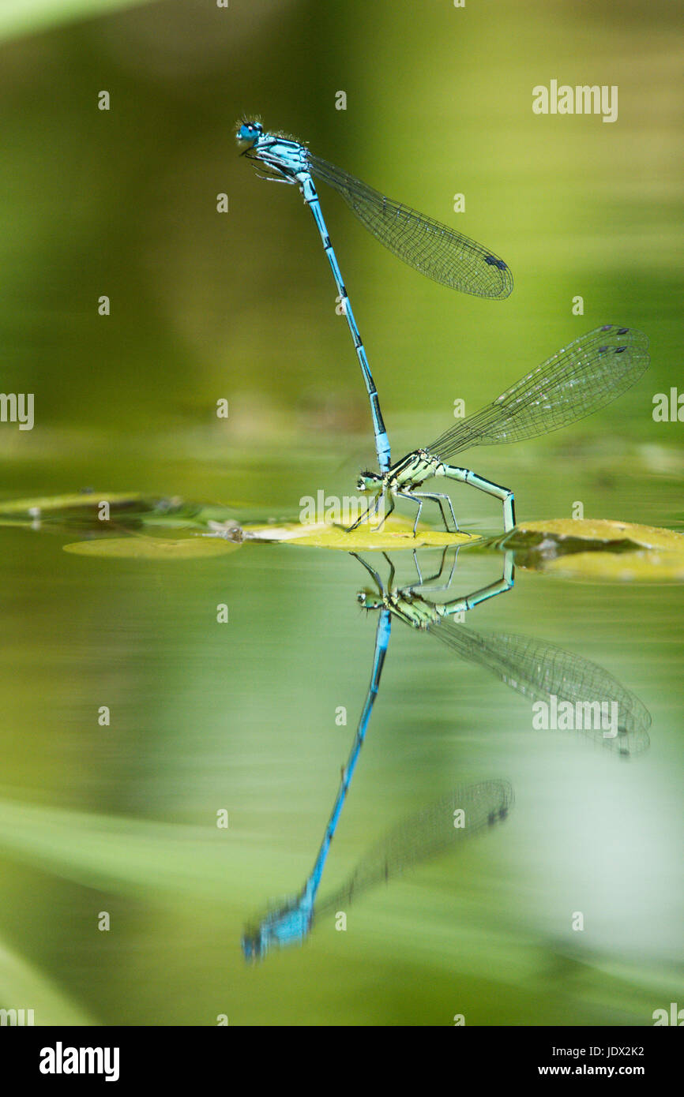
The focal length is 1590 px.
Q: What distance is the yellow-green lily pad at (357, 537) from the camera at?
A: 5.4 in
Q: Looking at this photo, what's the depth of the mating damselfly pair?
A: 6.0 in
